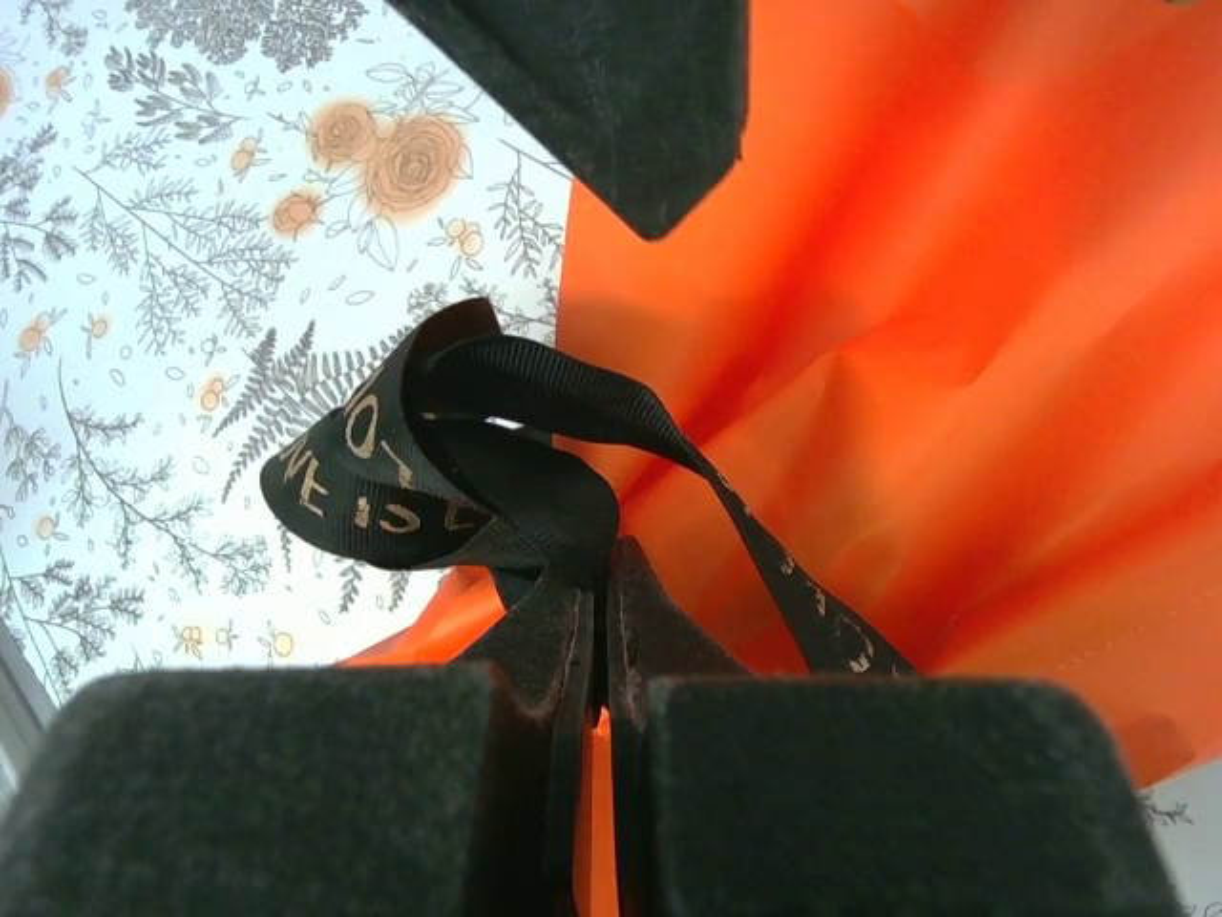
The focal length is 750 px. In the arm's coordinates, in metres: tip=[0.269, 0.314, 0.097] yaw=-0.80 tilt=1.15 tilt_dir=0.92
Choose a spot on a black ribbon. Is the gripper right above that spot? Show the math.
Black ribbon: pixel (405, 478)
Where the gripper would land: (606, 552)
Offset right in the image ≈ -0.017 m
Offset up in the image ≈ 0.005 m
Image right, in the arm's axes = (cos(yaw), sin(yaw)) = (cos(-0.80), sin(-0.80)) = (0.697, -0.717)
Image up, in the arm's axes = (-sin(yaw), cos(yaw)) = (0.717, 0.697)
Move = offset right * image right + offset up * image up = -0.017 * (0.697, -0.717) + 0.005 * (0.717, 0.697) = (-0.008, 0.016) m
Target = tip + move = (0.269, 0.314) + (-0.008, 0.016) = (0.261, 0.330) m
Distance to move = sqrt((-0.008)^2 + 0.016^2) = 0.018 m
Lined up (within 0.02 m)? 0.018 < 0.02, so yes
